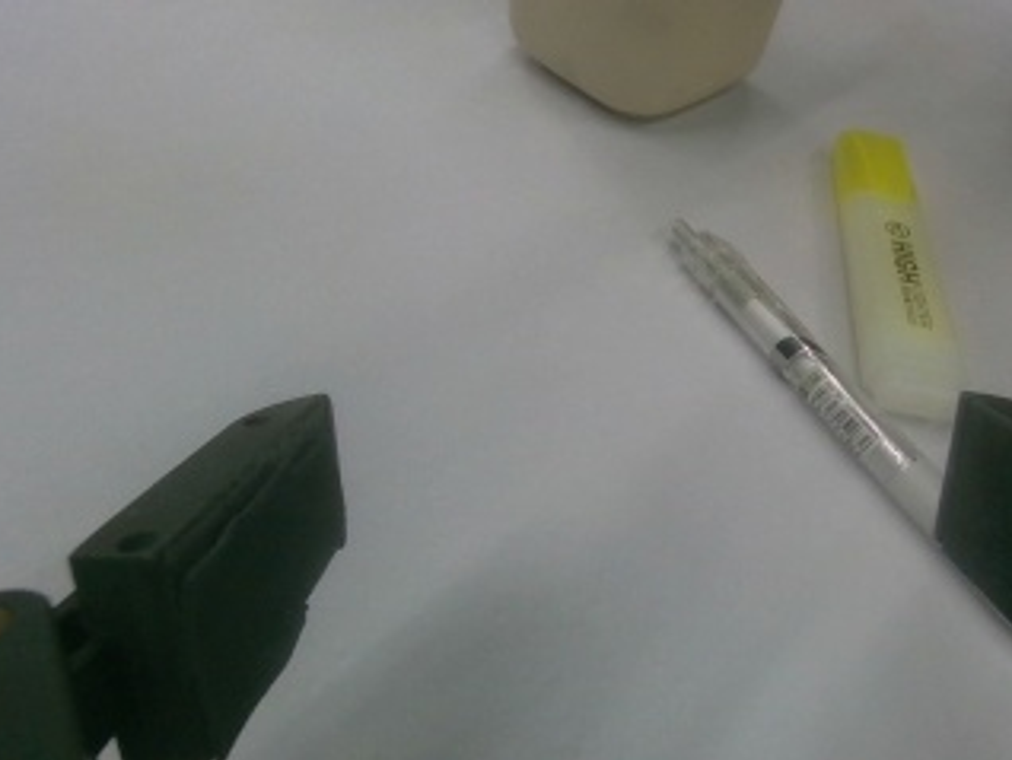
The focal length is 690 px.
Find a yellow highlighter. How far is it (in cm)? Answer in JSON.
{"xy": [895, 271], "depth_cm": 19.2}
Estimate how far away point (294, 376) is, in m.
0.164
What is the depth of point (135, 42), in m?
0.243
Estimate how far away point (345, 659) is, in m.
0.126
